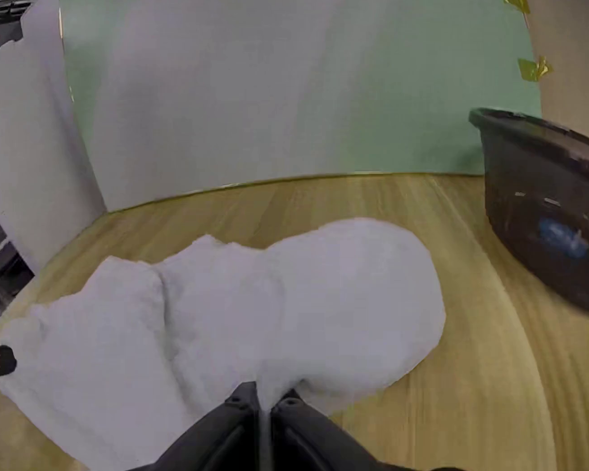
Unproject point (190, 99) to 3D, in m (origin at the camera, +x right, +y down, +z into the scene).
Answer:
(-0.213, -0.303, 0.480)

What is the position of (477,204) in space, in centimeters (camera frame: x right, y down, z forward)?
(30.8, -6.3, 36.6)

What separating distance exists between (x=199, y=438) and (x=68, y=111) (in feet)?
2.926

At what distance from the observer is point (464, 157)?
0.449 m

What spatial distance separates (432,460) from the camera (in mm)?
107

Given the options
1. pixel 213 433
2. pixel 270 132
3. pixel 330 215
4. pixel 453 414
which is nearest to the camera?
pixel 213 433

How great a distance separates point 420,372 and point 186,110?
1.971 feet

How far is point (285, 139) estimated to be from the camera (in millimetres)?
501

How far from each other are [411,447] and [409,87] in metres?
0.533

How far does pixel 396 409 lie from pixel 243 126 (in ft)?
1.729

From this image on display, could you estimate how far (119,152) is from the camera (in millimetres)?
551

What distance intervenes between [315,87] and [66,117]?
27.82 inches

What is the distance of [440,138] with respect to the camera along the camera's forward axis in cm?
44.5

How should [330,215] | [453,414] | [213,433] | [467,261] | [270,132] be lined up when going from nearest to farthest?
[213,433]
[453,414]
[467,261]
[330,215]
[270,132]

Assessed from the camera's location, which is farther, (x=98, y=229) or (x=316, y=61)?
(x=98, y=229)

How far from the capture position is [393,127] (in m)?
0.456

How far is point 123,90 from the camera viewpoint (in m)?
0.474

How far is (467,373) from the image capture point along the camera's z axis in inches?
6.10

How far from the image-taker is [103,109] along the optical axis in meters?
0.498

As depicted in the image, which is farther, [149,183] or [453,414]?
[149,183]

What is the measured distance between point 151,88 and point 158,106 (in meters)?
0.051

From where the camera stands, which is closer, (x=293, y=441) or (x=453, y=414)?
(x=293, y=441)

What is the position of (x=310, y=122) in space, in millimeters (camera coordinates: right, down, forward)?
(35, -222, 479)
